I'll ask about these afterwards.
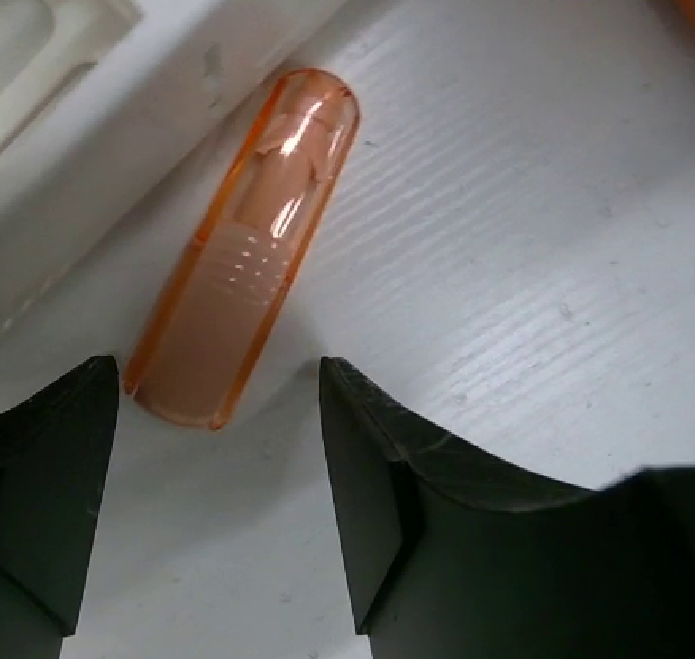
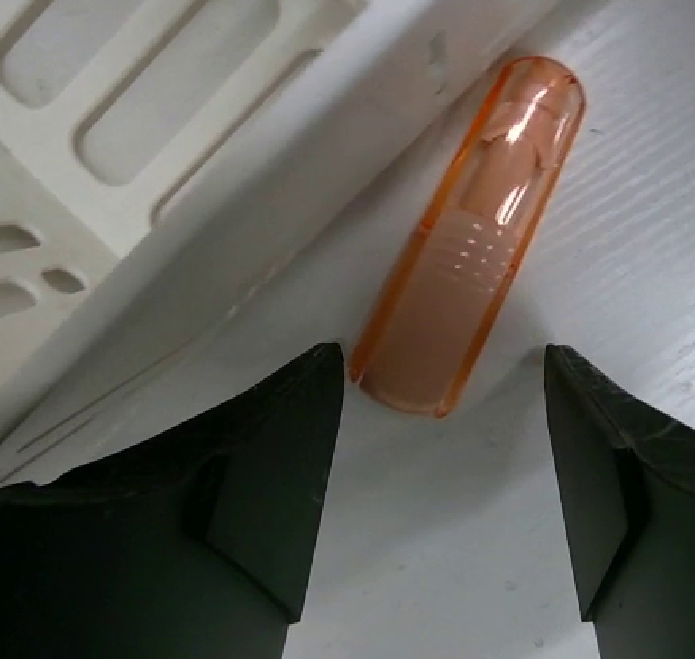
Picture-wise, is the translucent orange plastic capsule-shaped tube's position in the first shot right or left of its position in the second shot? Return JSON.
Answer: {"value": "left"}
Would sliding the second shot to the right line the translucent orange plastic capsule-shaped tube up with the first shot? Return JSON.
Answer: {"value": "no"}
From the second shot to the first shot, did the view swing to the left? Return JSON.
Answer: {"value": "no"}
